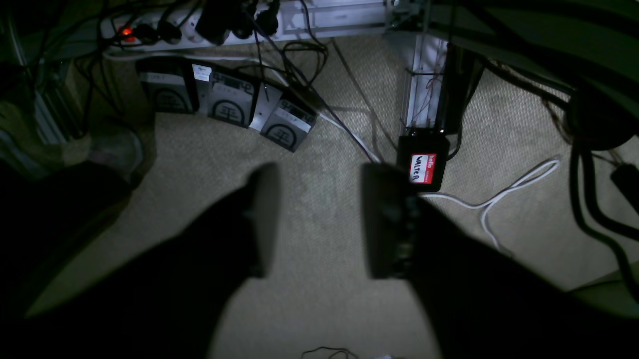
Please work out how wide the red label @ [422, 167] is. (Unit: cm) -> Just about 5.3 cm.
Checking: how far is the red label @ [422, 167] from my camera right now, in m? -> The depth is 0.564 m.
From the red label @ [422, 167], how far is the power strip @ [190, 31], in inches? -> Roughly 19.1 in in a straight line.
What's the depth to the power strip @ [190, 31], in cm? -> About 43.4 cm from the camera.
